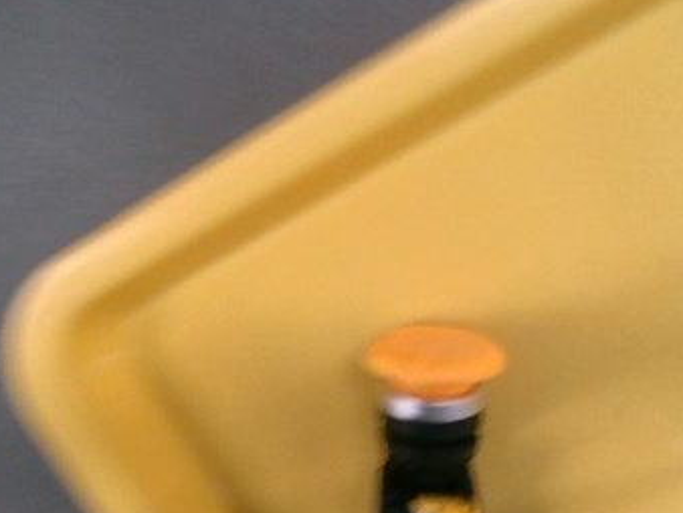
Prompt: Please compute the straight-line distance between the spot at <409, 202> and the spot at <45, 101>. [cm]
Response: Approx. 11.5 centimetres.

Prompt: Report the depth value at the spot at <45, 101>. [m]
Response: Approx. 0.242 metres.

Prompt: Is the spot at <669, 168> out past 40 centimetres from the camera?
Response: Nope.

